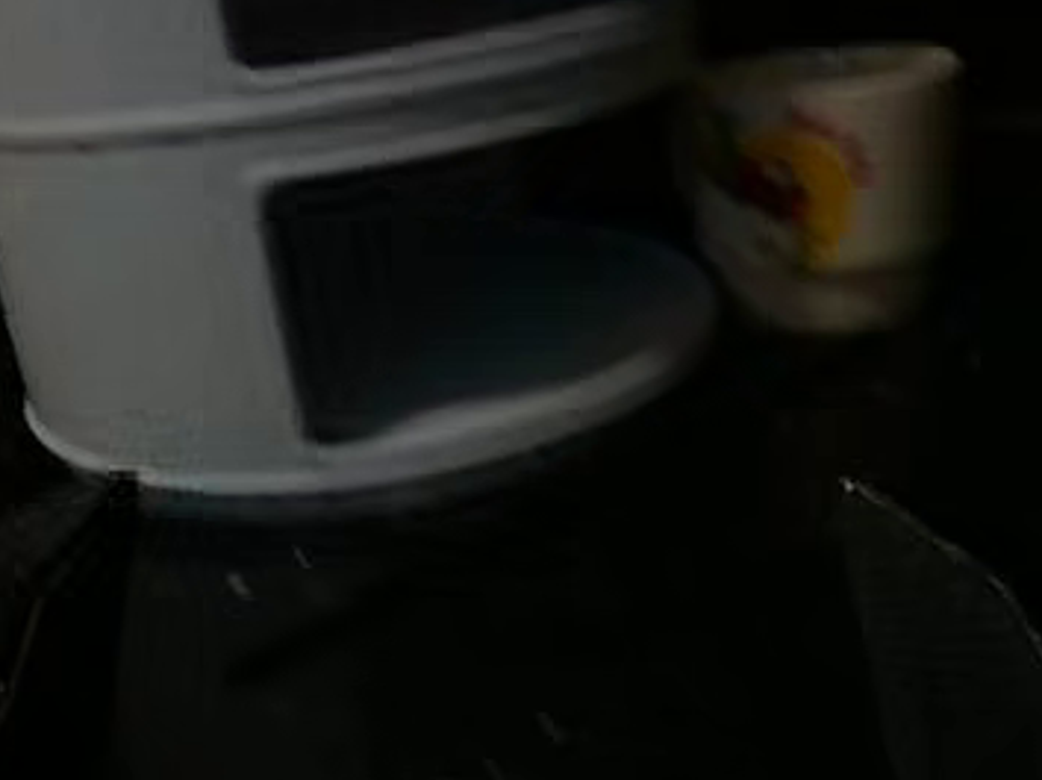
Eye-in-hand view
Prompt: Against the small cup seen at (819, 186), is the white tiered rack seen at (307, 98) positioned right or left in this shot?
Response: left

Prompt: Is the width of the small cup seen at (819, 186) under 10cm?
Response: yes

